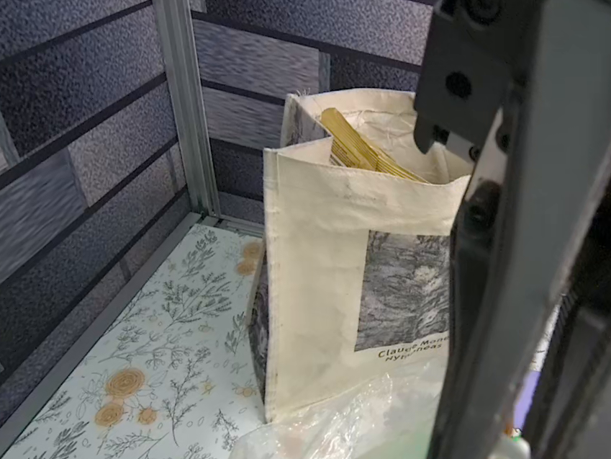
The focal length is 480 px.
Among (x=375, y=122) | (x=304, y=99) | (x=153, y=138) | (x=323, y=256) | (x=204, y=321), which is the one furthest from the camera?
(x=153, y=138)

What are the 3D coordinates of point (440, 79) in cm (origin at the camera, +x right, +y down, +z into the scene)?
(3.2, -3.3, 11.2)

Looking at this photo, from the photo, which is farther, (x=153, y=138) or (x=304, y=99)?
(x=153, y=138)

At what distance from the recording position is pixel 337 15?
0.692 meters

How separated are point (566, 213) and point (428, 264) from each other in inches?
16.15

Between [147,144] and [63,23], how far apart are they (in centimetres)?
19.5

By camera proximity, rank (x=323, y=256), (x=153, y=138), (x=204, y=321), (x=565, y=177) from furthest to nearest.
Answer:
(x=153, y=138)
(x=204, y=321)
(x=323, y=256)
(x=565, y=177)

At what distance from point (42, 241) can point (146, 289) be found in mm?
145

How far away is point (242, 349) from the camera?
2.197ft

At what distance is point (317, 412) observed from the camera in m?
0.585

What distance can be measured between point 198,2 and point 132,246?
1.105 feet

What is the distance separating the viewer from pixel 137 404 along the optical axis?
0.614m

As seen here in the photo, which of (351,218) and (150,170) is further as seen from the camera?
(150,170)

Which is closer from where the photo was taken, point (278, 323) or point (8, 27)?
point (278, 323)

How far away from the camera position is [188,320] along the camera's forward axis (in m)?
0.710

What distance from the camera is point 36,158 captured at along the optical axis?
2.056 ft

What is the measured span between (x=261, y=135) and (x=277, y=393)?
0.420 m

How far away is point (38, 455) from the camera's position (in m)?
0.574

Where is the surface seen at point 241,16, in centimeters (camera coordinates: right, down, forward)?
(-7.7, -27.3, 74.8)

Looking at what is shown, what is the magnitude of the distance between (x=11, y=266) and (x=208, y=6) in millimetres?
400

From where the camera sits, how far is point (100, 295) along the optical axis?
0.755 meters

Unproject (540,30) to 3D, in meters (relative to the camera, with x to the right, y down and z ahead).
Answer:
(0.040, -0.032, 0.078)

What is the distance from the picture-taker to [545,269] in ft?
0.232
